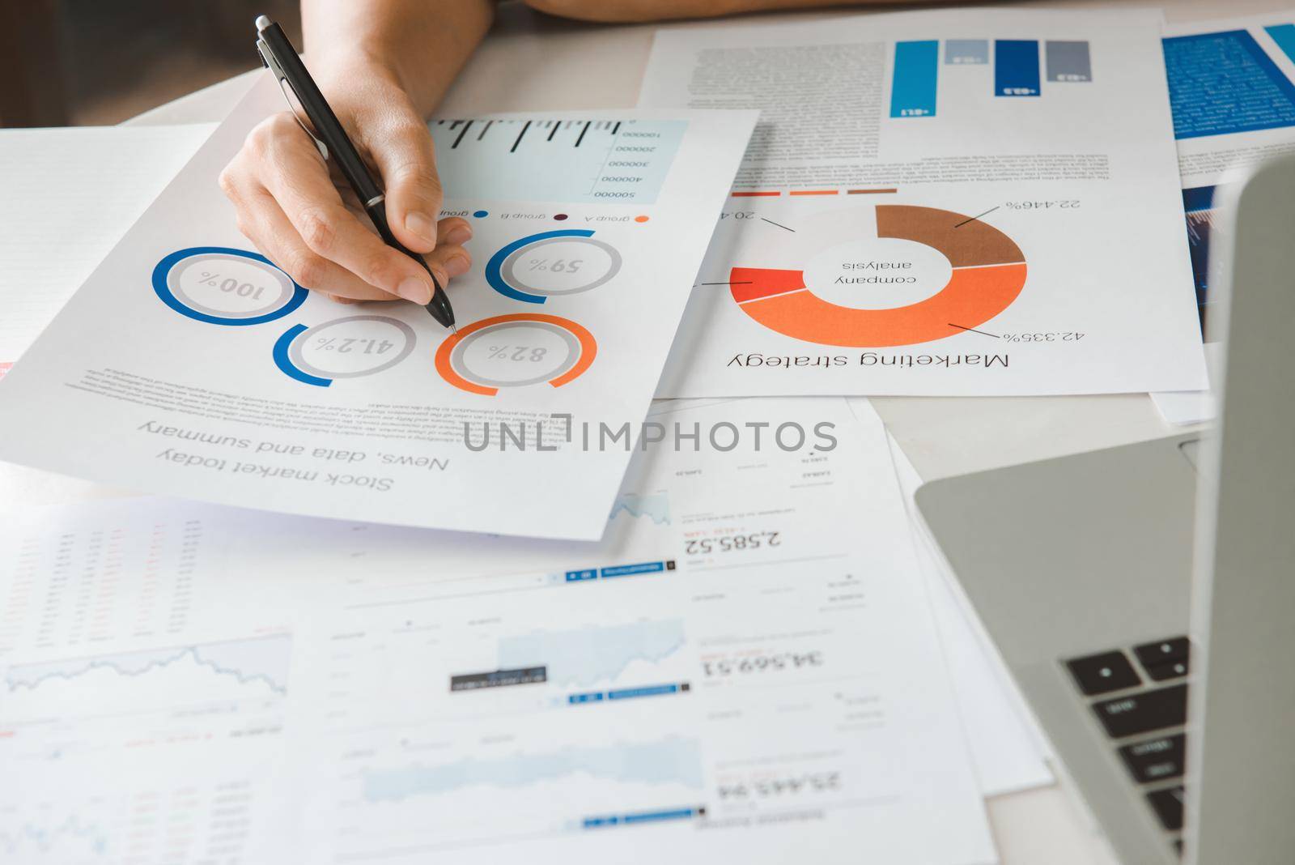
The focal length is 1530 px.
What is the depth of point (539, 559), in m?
0.478
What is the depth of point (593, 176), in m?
0.629
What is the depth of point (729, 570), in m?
0.470
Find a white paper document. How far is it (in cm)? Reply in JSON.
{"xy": [939, 207], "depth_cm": 59.9}
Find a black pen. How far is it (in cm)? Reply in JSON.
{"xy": [337, 145], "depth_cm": 58.1}
